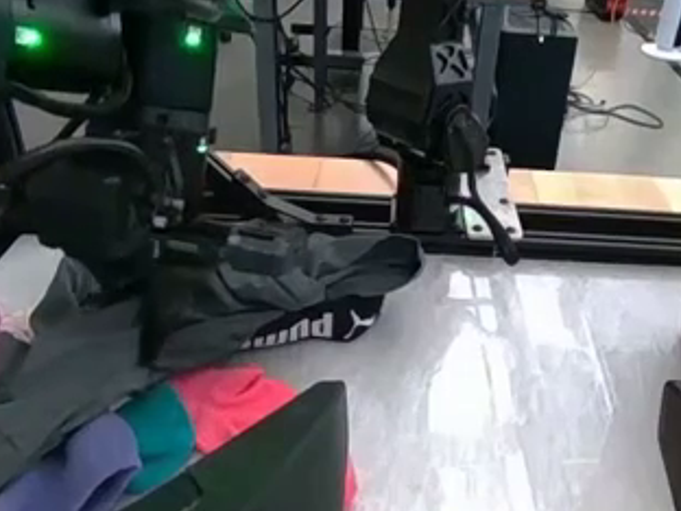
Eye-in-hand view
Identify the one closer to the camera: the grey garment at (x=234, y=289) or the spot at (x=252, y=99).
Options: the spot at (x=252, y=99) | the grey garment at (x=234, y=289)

the grey garment at (x=234, y=289)

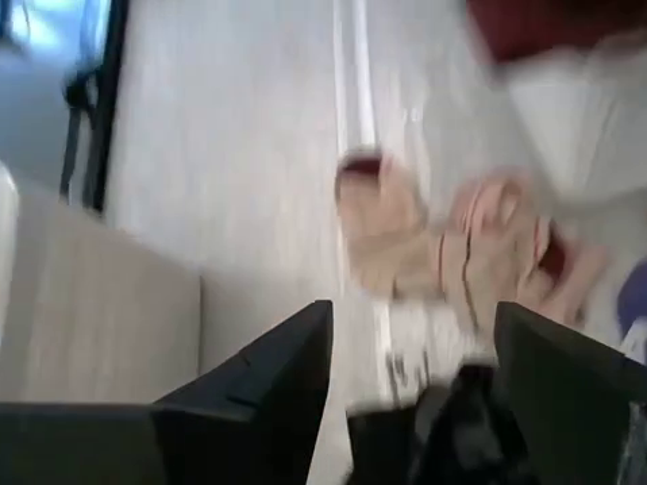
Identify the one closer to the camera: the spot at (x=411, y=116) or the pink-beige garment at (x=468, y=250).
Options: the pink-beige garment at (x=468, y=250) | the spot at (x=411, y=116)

the pink-beige garment at (x=468, y=250)

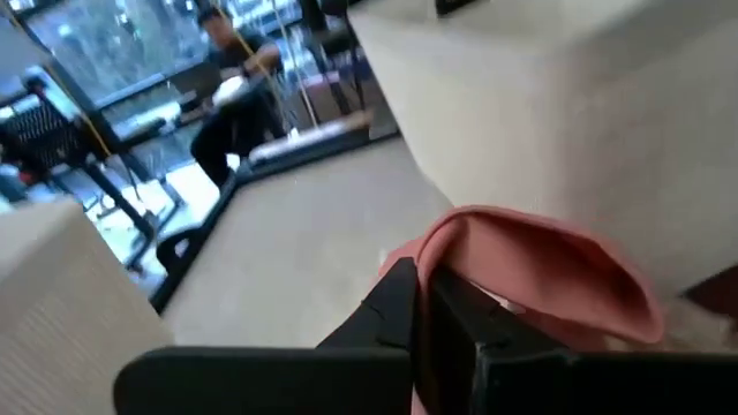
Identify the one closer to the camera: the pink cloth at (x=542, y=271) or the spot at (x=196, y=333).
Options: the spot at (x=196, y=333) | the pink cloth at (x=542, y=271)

the pink cloth at (x=542, y=271)

